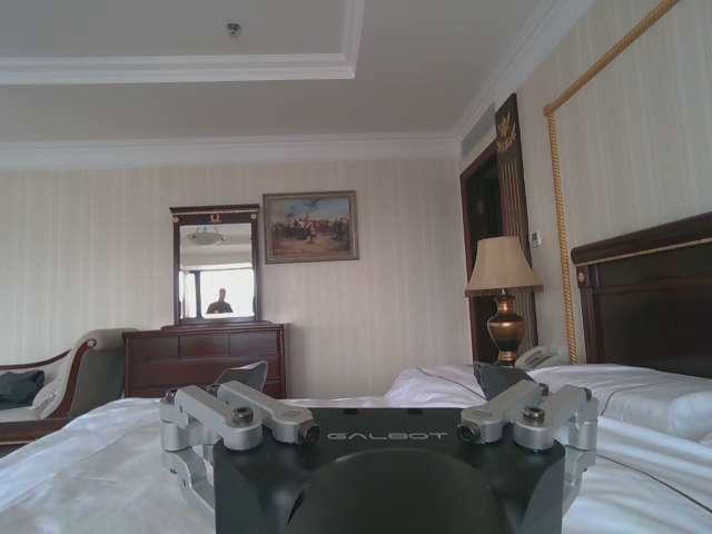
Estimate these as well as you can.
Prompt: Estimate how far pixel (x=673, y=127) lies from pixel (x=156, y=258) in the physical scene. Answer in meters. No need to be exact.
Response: The estimated distance from pixel (x=673, y=127) to pixel (x=156, y=258) is 3.54 m.

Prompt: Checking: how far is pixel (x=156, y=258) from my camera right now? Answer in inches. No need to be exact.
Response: Measured from the camera, pixel (x=156, y=258) is 144 in away.

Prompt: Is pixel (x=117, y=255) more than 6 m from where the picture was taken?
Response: no

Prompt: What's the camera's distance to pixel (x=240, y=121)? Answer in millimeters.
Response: Pixel (x=240, y=121) appears at a camera distance of 3481 mm.

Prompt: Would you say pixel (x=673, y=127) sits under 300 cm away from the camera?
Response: yes

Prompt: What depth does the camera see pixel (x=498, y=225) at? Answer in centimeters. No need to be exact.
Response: Pixel (x=498, y=225) is at a depth of 346 cm.

